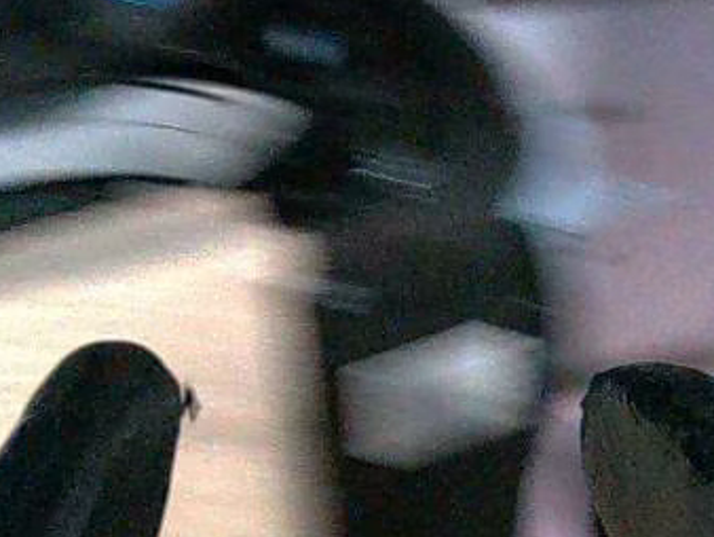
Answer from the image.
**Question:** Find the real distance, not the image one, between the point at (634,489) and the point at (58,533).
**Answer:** 6.0 centimetres

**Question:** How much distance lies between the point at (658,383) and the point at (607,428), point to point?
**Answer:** 1.1 centimetres

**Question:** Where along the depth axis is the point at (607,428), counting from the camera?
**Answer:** 10.0 centimetres

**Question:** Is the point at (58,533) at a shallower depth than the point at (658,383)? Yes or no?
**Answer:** Yes

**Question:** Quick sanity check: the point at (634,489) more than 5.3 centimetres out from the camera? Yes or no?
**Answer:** Yes

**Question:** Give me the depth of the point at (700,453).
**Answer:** 7.8 centimetres

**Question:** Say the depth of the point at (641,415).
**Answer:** 9.1 centimetres

